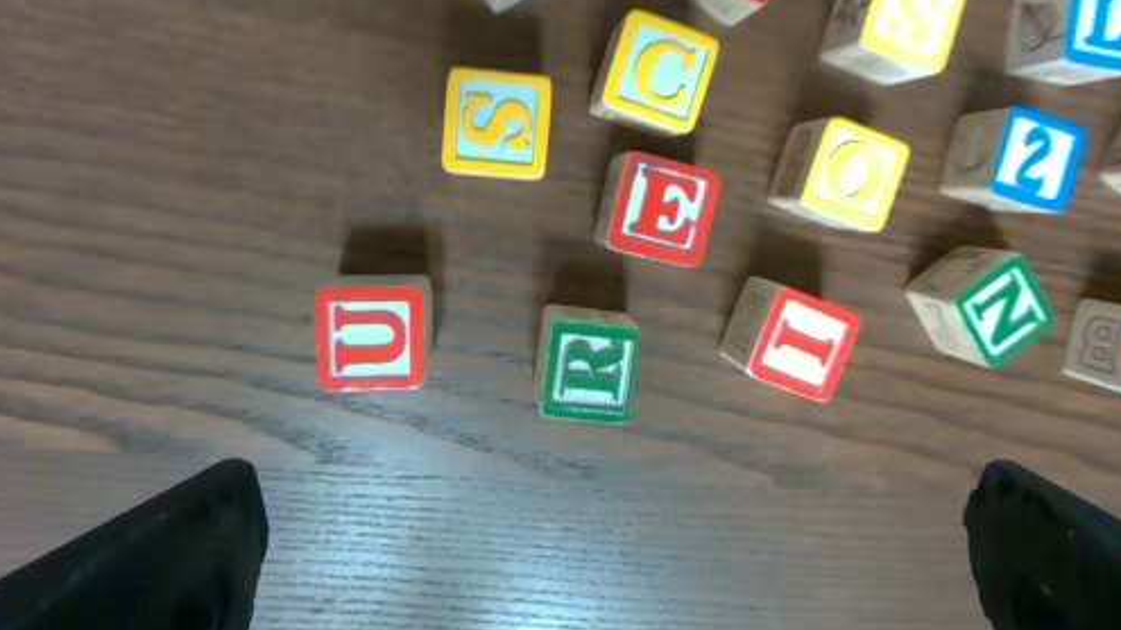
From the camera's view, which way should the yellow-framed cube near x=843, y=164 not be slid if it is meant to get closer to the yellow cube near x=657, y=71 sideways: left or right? Right
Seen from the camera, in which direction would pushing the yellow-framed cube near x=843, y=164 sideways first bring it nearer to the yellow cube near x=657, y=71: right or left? Left
